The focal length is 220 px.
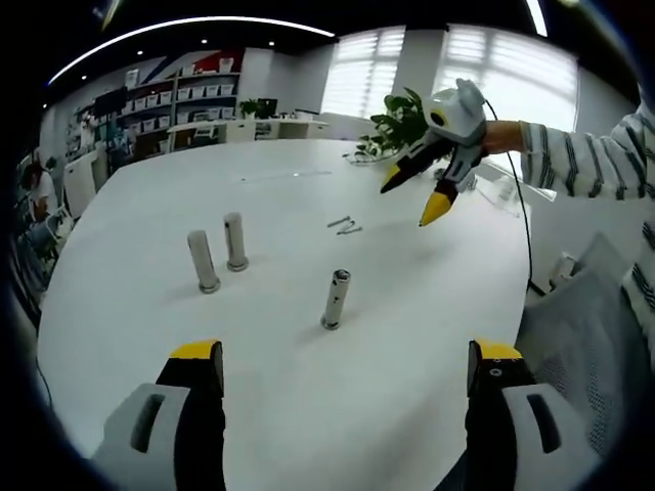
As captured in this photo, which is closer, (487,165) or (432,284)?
(432,284)

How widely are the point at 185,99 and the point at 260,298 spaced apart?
524.4cm

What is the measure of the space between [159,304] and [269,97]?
564.9cm

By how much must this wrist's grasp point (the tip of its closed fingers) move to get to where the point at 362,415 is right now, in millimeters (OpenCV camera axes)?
(12, 67, 13)

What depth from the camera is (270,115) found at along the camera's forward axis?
295.9 centimetres

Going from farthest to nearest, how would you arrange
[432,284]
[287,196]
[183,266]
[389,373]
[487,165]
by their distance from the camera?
[487,165]
[287,196]
[432,284]
[183,266]
[389,373]

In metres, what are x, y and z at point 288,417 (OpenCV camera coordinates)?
(-0.039, 0.121, 0.118)

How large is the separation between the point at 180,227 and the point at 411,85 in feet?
10.041

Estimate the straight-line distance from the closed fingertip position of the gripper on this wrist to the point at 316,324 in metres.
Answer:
0.084

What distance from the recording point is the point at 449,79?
1767mm

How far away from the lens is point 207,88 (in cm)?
299.0

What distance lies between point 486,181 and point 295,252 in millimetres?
1626

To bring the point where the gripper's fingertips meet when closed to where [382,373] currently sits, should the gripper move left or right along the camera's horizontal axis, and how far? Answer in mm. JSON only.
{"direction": "right", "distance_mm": 31}

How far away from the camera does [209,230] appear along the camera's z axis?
279 millimetres

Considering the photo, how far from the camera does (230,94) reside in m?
3.444

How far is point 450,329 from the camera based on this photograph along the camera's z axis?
0.689 ft

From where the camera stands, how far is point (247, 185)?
1.420 feet

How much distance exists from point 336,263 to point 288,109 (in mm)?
5647

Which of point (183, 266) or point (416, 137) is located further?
point (416, 137)

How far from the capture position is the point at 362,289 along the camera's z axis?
0.243 meters

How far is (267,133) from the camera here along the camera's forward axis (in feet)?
12.211

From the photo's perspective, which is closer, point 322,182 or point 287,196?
point 287,196

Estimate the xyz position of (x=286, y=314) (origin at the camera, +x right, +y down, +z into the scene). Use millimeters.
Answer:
(-54, 62, 197)

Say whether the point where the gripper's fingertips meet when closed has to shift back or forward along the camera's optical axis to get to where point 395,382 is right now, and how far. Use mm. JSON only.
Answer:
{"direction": "forward", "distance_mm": 40}

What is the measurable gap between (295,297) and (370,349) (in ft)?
0.303

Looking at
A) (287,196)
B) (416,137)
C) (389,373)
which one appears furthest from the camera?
(416,137)

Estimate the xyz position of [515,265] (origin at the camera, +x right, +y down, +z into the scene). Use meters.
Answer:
(0.386, 0.034, 0.368)
